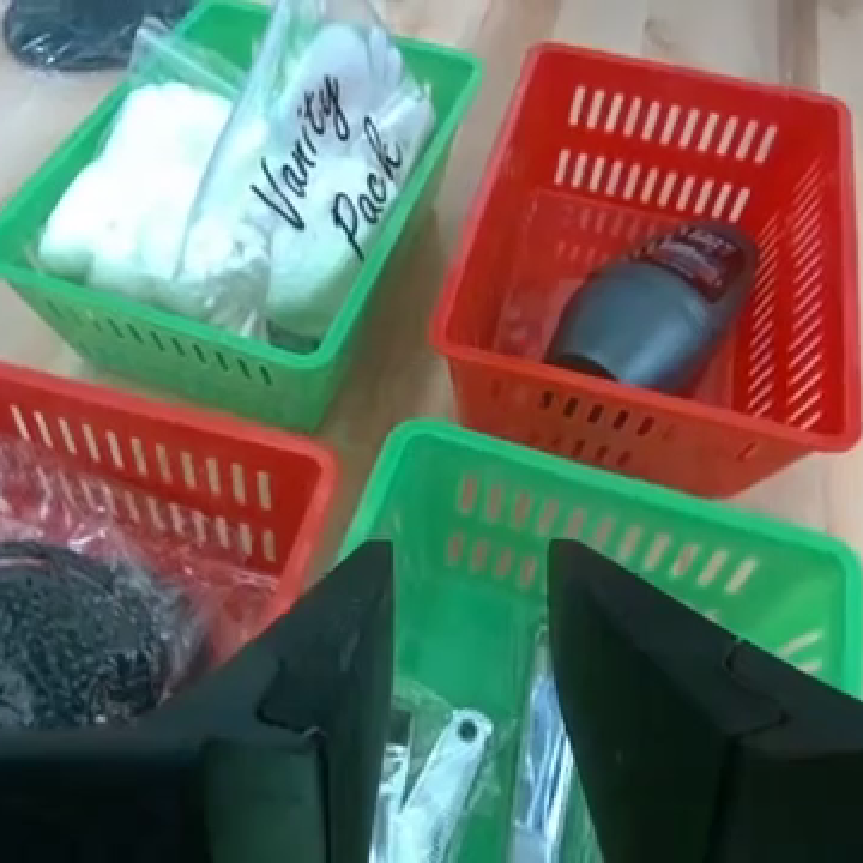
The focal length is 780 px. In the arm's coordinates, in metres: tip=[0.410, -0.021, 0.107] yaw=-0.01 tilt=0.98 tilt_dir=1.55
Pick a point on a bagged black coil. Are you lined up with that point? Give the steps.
Bagged black coil: pixel (1, 634)
Where the gripper would land, going straight down: (445, 762)
Offset right in the image ≈ -0.103 m
Offset up in the image ≈ 0.019 m
Image right, in the arm's axes = (cos(yaw), sin(yaw)) = (cos(-0.01), sin(-0.01)) = (1.000, -0.010)
Image up, in the arm's axes = (-sin(yaw), cos(yaw)) = (0.010, 1.000)
Move = offset right · image right + offset up · image up = -0.103 · (1.000, -0.010) + 0.019 · (0.010, 1.000) = (-0.103, 0.020) m
Target = tip + move = (0.410, -0.021) + (-0.103, 0.020) = (0.307, -0.001) m
Distance to move = √((-0.103)² + 0.020²) = 0.105 m
Lined up (within 0.02 m)? 0.105 ≥ 0.02, so no
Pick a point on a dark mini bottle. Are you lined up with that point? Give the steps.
Dark mini bottle: pixel (650, 308)
Where the gripper would land, going straight down: (445, 762)
Offset right in the image ≈ 0.063 m
Offset up in the image ≈ 0.119 m
Image right, in the arm's axes = (cos(yaw), sin(yaw)) = (cos(-0.01), sin(-0.01)) = (1.000, -0.010)
Image up, in the arm's axes = (-sin(yaw), cos(yaw)) = (0.010, 1.000)
Move = offset right · image right + offset up · image up = 0.063 · (1.000, -0.010) + 0.119 · (0.010, 1.000) = (0.064, 0.118) m
Target = tip + move = (0.410, -0.021) + (0.064, 0.118) = (0.474, 0.097) m
Distance to move = √(0.064² + 0.118²) = 0.134 m
Lined up (within 0.02 m)? 0.134 ≥ 0.02, so no
